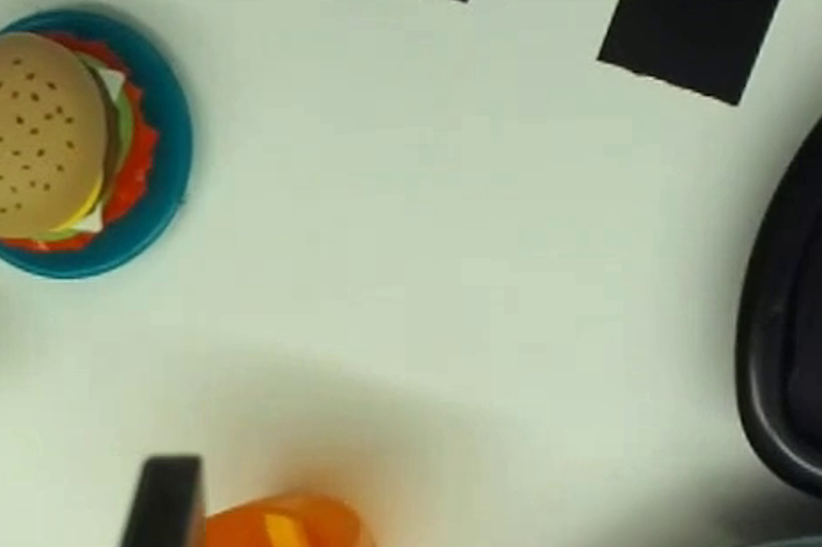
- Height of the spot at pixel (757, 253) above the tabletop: 1.7 cm.
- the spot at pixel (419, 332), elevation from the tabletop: 0.0 cm.
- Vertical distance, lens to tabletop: 47.0 cm.
